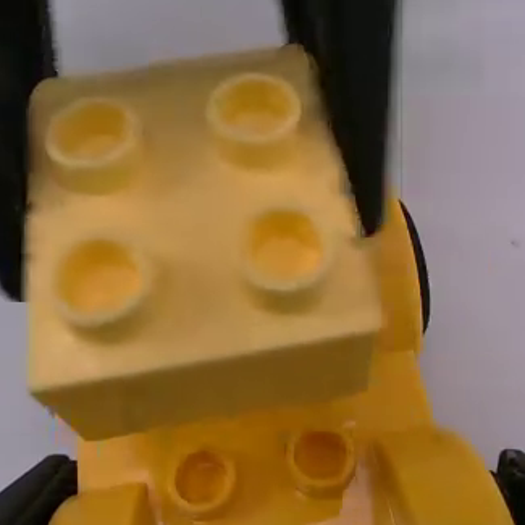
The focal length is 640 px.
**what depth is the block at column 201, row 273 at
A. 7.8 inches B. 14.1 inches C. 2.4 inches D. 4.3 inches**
C.

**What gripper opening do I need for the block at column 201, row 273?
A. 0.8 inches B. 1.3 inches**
B.

